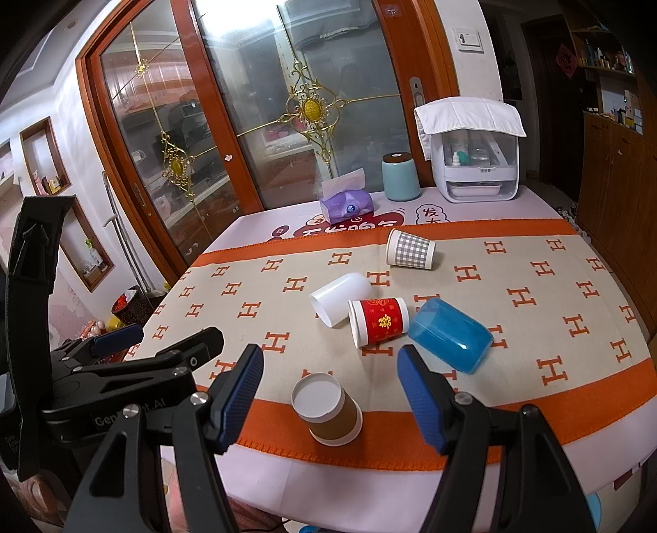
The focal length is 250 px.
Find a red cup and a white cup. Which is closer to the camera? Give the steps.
Red cup: pixel (375, 321), depth ~ 32.5 cm
White cup: pixel (329, 300), depth ~ 38.1 cm
Comparison: 32.5 < 38.1
Answer: red cup
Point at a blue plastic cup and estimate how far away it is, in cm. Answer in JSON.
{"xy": [455, 337], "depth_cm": 27.5}
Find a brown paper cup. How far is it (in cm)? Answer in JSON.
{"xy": [331, 417], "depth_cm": 22.0}
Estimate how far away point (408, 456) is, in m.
0.224
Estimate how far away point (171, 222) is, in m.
1.172
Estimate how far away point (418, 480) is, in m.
0.197
